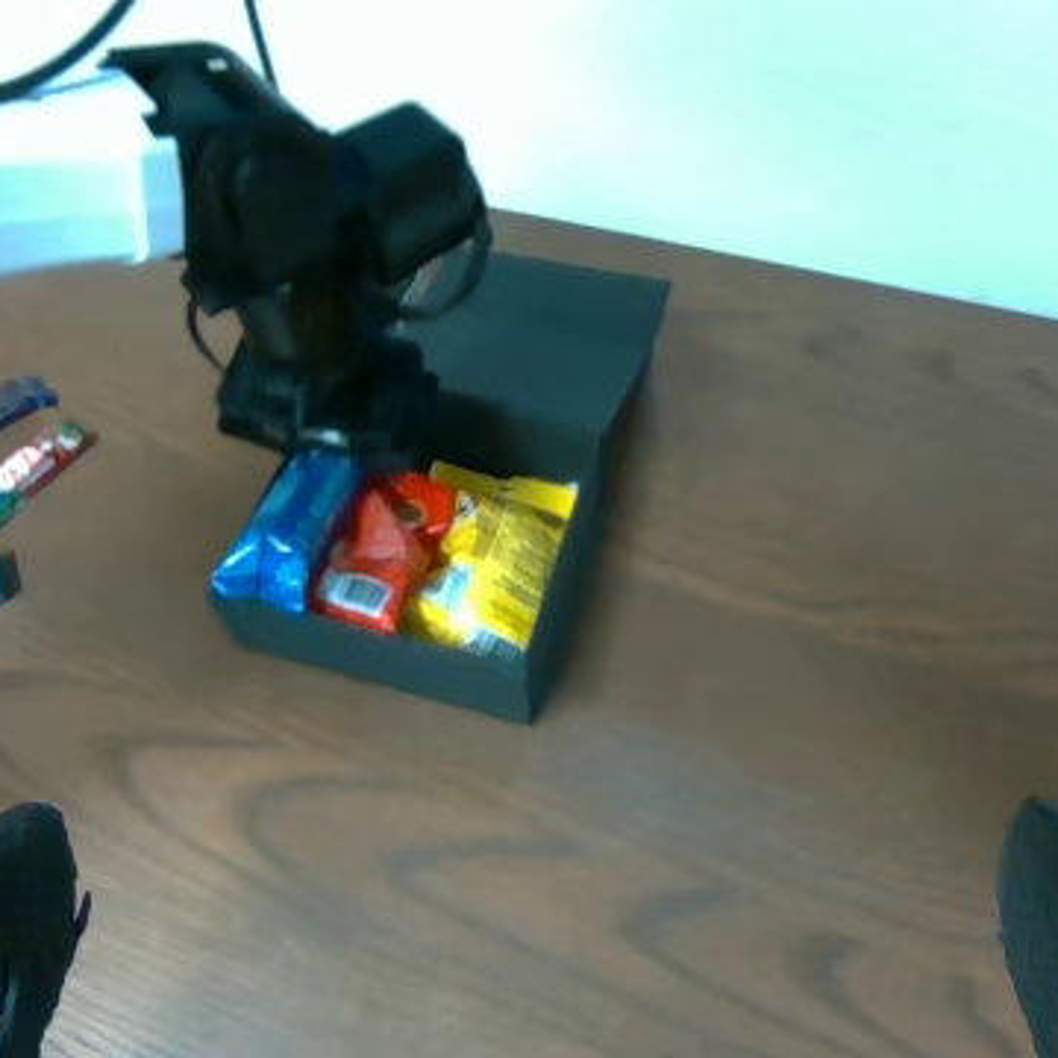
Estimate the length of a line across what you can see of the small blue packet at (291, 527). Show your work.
Physical size ≈ 4.7 cm
Edges: (256, 512), (326, 542)
Size in pixels = √((326 - 256)² + (542 - 512)²) = 76 px
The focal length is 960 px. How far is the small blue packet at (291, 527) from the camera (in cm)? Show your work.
Distance from the camera = focal length × physical size / size in pixels = 960 × 4.7 / 76 = 59.4 cm
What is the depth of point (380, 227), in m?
0.430
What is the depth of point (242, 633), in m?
0.617
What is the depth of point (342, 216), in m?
0.412
